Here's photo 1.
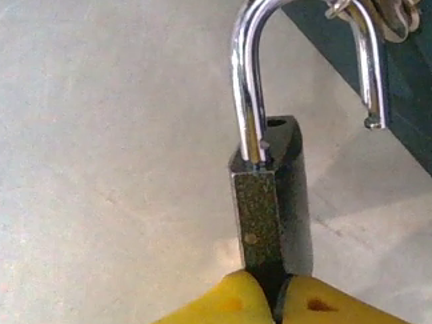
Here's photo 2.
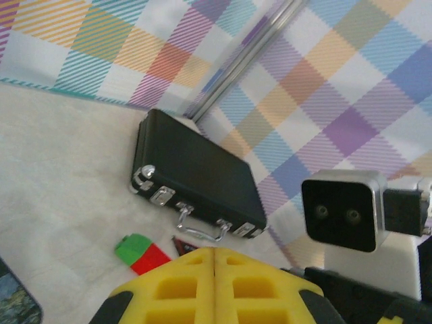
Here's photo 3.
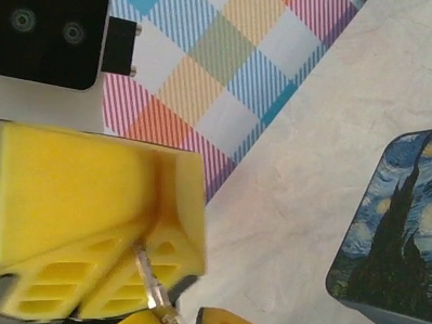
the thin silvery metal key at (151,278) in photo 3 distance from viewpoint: 9 centimeters.
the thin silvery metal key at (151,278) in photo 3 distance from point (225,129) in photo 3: 67 centimeters.
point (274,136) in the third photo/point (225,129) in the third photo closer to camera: Point (274,136) in the third photo.
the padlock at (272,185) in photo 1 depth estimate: 9 centimeters.
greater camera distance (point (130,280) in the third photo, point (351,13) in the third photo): Point (351,13) in the third photo.
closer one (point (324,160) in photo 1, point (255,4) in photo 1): Point (255,4) in photo 1.
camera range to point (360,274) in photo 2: 16 centimeters.
